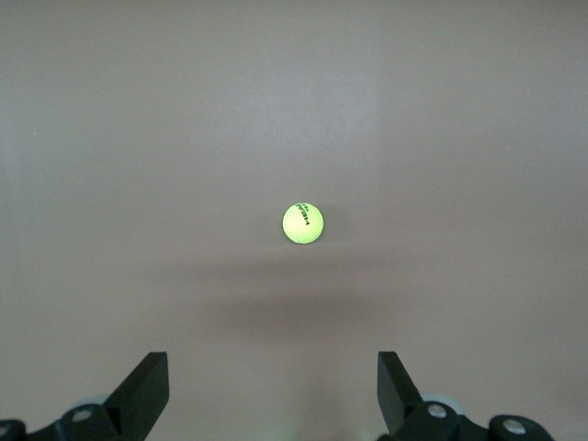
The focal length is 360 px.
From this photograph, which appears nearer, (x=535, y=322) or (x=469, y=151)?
(x=469, y=151)

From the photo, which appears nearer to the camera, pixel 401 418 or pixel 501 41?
pixel 401 418

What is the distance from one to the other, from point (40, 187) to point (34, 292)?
19.0cm

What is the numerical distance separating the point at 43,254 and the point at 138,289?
0.177 metres

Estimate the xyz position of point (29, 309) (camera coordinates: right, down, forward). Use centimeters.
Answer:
(-48.4, 15.3, 64.0)

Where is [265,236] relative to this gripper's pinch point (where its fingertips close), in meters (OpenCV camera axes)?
(-0.045, -0.041, 0.455)

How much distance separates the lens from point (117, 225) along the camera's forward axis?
2.025ft

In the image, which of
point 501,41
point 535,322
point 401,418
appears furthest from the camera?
point 535,322

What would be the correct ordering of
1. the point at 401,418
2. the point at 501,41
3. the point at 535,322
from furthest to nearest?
1. the point at 535,322
2. the point at 501,41
3. the point at 401,418

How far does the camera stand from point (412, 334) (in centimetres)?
64.1

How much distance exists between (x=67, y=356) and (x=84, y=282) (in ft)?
0.490

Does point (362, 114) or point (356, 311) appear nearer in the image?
point (362, 114)

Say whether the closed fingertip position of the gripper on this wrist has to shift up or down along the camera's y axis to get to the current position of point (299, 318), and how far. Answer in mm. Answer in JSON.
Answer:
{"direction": "down", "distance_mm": 106}

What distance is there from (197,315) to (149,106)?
0.370 meters

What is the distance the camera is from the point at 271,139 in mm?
596

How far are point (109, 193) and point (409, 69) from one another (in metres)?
0.545

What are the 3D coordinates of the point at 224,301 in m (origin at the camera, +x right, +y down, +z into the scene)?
(-0.129, 0.138, 0.635)

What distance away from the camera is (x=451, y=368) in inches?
25.56

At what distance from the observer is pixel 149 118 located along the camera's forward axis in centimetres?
59.2

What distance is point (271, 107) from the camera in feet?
1.933

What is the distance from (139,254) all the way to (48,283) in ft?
0.579

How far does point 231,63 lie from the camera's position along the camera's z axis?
579mm

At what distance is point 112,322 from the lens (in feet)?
2.104

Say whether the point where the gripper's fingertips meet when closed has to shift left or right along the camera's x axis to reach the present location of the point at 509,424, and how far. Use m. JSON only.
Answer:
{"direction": "right", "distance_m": 0.068}

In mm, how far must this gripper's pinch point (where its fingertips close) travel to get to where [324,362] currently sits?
525

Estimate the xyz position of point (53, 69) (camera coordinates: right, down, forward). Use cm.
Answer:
(-40.1, -25.6, 58.2)

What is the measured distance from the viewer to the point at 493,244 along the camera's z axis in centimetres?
61.8
